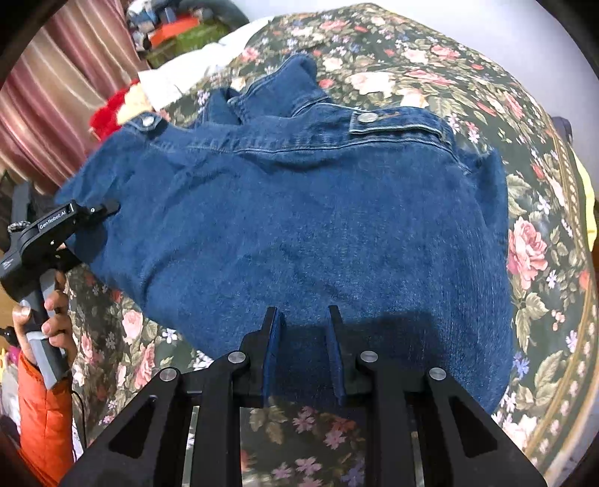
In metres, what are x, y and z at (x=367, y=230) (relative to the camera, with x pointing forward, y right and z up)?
(0.133, 0.039, 0.013)

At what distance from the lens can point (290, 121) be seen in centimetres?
18.0

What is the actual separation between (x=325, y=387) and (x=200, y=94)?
413 mm

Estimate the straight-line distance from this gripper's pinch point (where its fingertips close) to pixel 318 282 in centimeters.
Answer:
2.2

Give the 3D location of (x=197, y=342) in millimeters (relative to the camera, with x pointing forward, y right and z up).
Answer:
(141, -73, -63)

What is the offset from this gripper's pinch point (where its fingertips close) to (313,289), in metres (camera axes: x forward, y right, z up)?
(0.000, 0.006, 0.016)

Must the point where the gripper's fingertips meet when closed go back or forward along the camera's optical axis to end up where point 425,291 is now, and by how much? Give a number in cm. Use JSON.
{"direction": "back", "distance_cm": 1.9}

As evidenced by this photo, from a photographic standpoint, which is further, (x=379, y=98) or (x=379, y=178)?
(x=379, y=98)

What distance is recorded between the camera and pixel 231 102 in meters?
0.24

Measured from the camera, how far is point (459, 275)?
0.345 feet

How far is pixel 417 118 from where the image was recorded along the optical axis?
0.14 metres

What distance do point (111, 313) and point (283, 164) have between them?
11.43 inches

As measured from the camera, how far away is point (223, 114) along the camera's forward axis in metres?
0.24

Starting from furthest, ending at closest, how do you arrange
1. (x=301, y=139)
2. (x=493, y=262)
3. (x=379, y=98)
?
1. (x=379, y=98)
2. (x=301, y=139)
3. (x=493, y=262)

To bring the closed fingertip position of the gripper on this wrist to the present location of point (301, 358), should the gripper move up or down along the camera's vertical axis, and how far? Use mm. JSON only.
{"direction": "down", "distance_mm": 20}

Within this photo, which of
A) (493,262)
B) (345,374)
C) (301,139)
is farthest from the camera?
(301,139)

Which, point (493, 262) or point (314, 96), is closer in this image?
point (493, 262)

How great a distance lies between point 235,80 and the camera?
27.9 centimetres

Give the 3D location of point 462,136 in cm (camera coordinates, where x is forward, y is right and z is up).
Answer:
(15.5, 15.0, 10.8)

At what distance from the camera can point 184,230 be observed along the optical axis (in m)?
0.16

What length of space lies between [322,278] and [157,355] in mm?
192

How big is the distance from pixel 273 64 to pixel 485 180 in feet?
1.32

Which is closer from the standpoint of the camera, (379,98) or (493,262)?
(493,262)

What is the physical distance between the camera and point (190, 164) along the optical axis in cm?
18.2

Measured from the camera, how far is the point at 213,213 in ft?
0.53

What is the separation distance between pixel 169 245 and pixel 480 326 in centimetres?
21.4

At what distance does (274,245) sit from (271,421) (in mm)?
119
